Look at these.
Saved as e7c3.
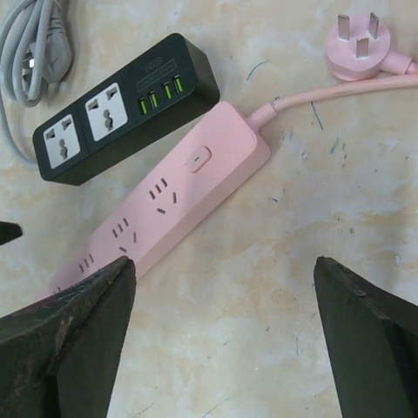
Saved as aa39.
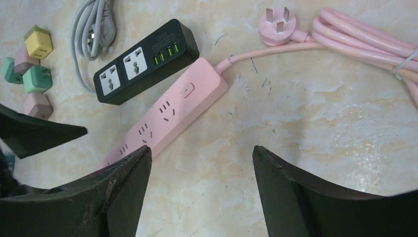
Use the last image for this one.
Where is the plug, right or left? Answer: Right.
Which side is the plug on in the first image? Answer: Right.
